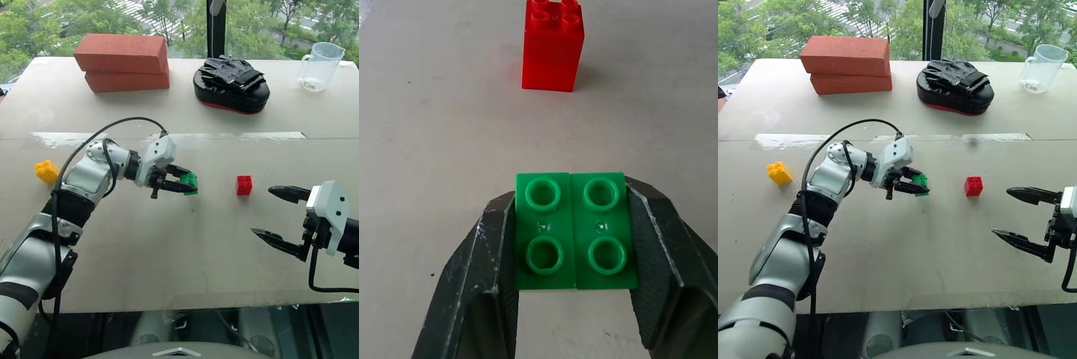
(1) How much deeper does the surface at (471, 51) sit in the image than the surface at (569, 24), in inches?
Solution: It's 1.8 in deeper.
(2) Which of the surface at (532, 128) or the surface at (672, 233) is the shorter distance from the camera?
Solution: I'd say the surface at (672, 233).
(3) If you measured straight from the green cube @ (578, 232) to the surface at (569, 24) with a ruler, what would you get, in inches?
Solution: roughly 4.5 in
(4) Check: the green cube @ (578, 232) nearer than 1 in to camera? Reply YES or NO.
Solution: NO
(5) In this picture, how far from the camera is the surface at (448, 267), in inches?
Solution: I'd estimate 2.6 in.
(6) How far from the camera would you say the surface at (613, 233) is, in inches?
Solution: Close to 3.2 in.
